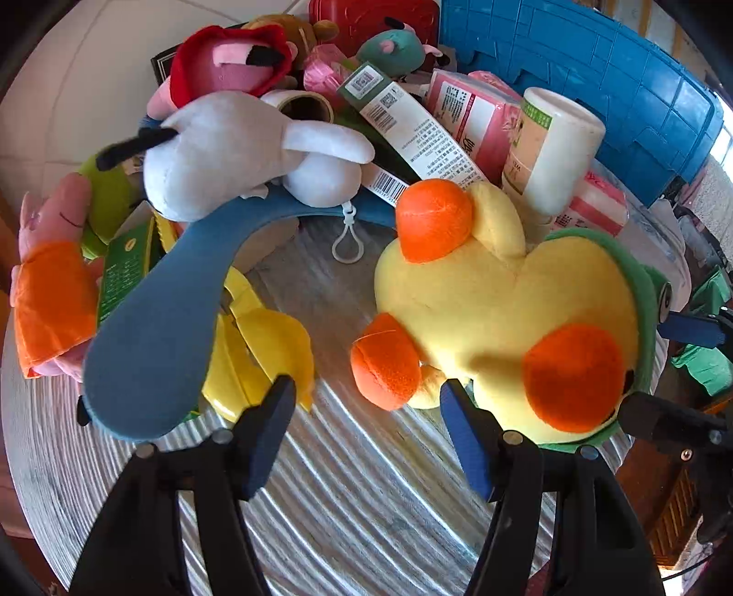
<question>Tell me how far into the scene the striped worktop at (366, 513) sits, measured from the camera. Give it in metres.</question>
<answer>0.134 metres</answer>
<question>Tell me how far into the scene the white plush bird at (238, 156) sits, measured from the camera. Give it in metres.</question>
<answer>0.103 metres</answer>
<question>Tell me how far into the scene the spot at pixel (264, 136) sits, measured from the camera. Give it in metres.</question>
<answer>0.106 metres</answer>
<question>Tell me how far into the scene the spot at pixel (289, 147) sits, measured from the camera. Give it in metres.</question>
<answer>0.114 metres</answer>
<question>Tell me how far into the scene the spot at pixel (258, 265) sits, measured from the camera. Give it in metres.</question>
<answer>0.211 metres</answer>
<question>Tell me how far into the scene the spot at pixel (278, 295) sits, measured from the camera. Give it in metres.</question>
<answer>0.198 metres</answer>
